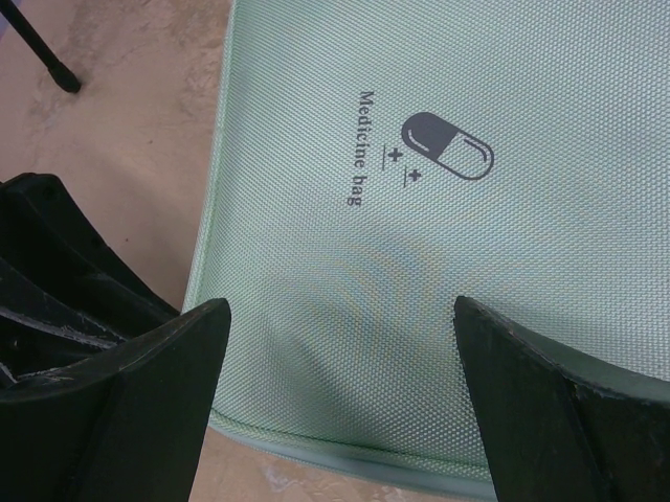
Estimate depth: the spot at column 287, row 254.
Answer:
Approximately 18 cm.
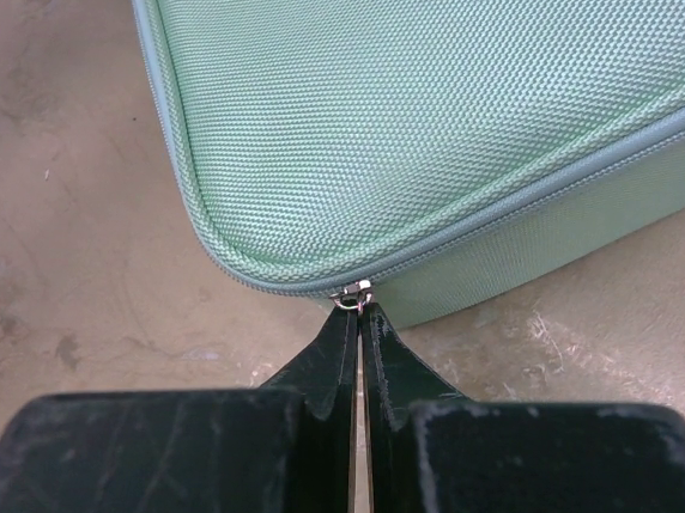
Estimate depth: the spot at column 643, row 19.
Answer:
Approximately 11 cm.
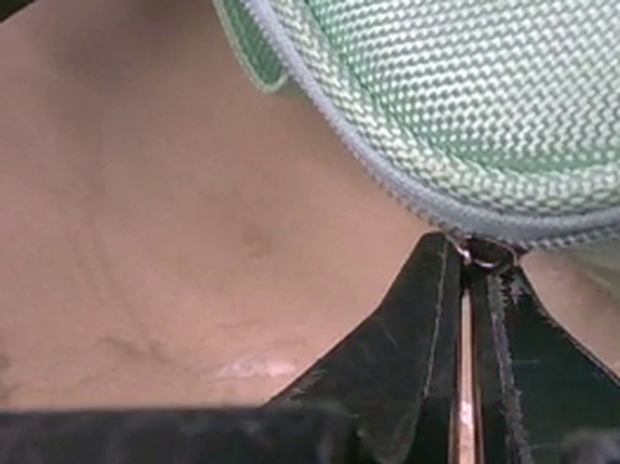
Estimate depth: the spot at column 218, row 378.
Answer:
Approximately 24 cm.
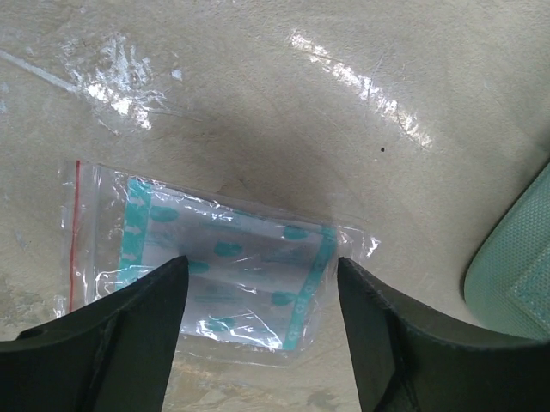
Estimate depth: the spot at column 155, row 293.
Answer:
Approximately 11 cm.
